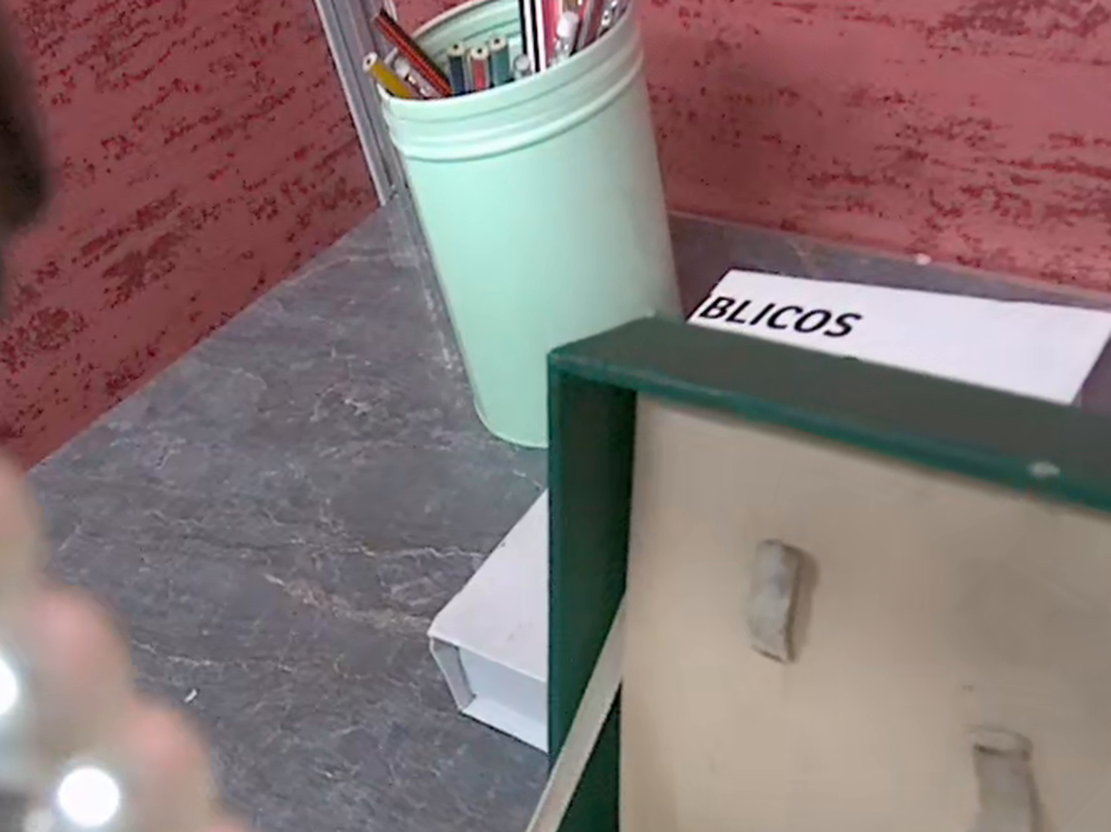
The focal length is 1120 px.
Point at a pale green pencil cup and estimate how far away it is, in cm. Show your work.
Pixel: (537, 192)
Endpoints: (436, 276), (662, 206)
Span in pixels = sqrt((662 - 436)^2 + (276 - 206)^2) = 237 px
Physical span: about 9.6 cm
Distance from the camera = focal length * physical span / span in pixels = 1120 * 9.6 / 237 = 45.4 cm
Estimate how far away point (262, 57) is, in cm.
72.7
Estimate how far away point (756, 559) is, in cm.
18.4
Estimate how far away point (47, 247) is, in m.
0.672
